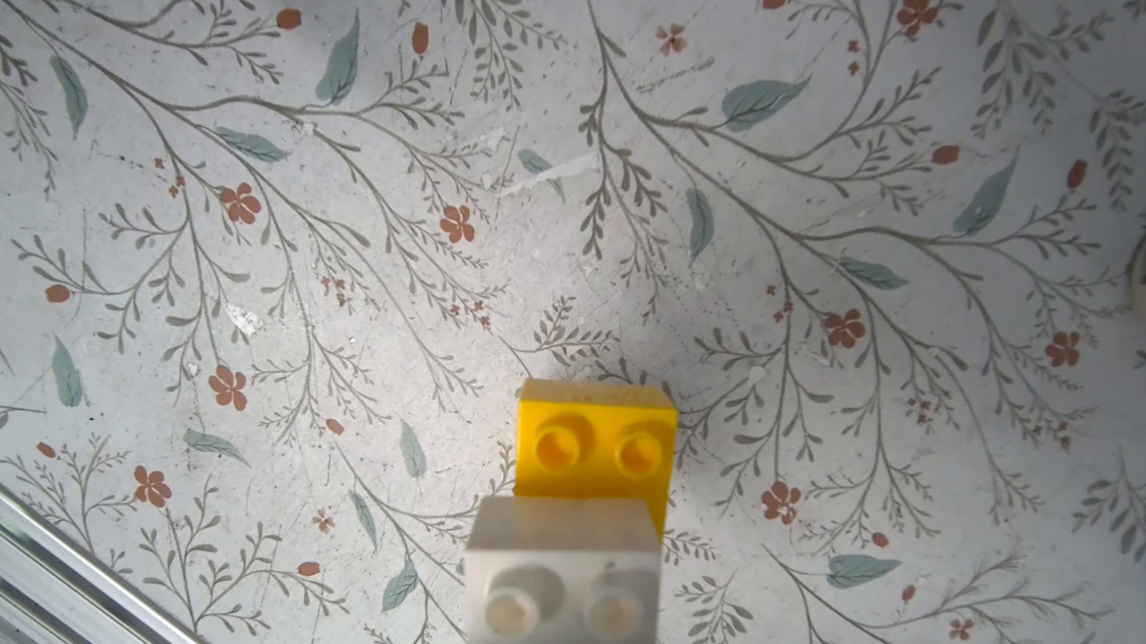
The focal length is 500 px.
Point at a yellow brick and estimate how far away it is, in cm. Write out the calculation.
Location: (596, 430)
Edges: (518, 445), (672, 462)
Size in pixels = √((672 − 518)² + (462 − 445)²) = 155 px
Actual size ≈ 3.1 cm
Distance = focal length × actual size ÷ size in pixels = 500 × 3.1 ÷ 155 = 10.0 cm
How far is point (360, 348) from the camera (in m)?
0.216
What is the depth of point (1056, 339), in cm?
20.7
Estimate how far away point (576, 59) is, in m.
0.187
